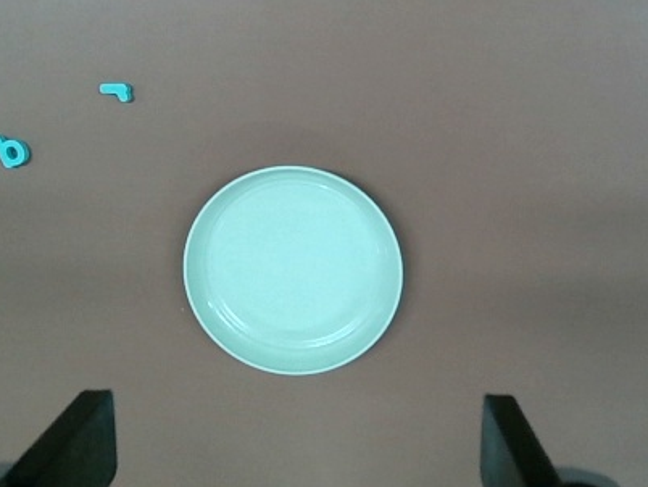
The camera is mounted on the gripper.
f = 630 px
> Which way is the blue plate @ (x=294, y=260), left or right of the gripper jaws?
Going by the photo, left.
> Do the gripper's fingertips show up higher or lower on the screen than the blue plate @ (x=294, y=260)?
In the photo, the gripper's fingertips appear lower than the blue plate @ (x=294, y=260).
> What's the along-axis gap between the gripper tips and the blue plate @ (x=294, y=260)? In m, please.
0.412 m.
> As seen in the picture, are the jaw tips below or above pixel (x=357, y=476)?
The jaw tips appear above pixel (x=357, y=476) in the picture.
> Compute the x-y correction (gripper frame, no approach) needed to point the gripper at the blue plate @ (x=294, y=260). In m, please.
Go 0.033 m to the left and 0.061 m down.
